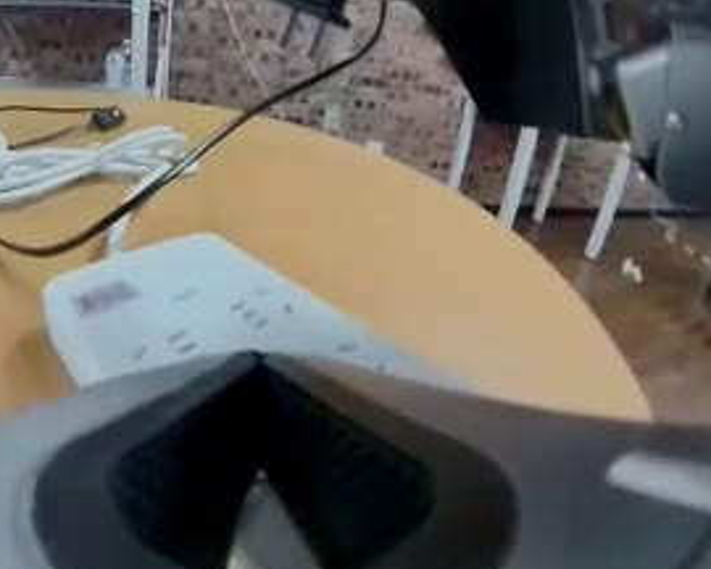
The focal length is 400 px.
**What depth would a depth sensor at the camera report for the spot at x=398, y=235 in meters?**
0.304 meters

**What depth would a depth sensor at the camera report for the spot at x=369, y=169 in meters?**
0.438 meters

**Q: distance between the spot at x=72, y=338 and the spot at x=398, y=235 in meters?**
0.236 meters

**Which is at a greater distance from the camera, the spot at x=72, y=338 or the spot at x=435, y=264?**
The spot at x=435, y=264

**What's the camera's distance to the spot at x=93, y=370 in meters?**
0.106 meters

